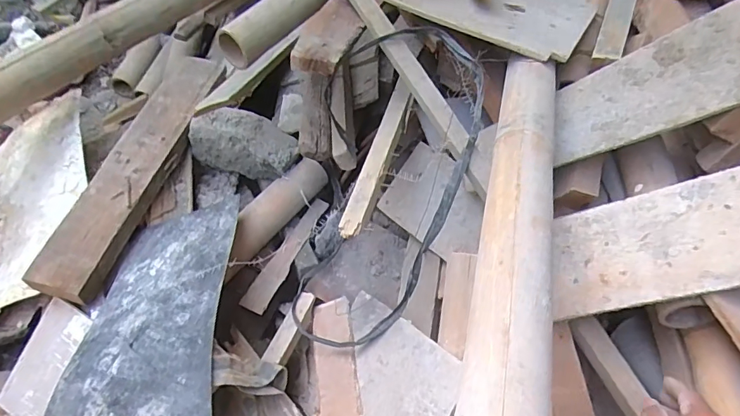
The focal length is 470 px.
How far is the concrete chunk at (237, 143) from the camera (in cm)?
88.3
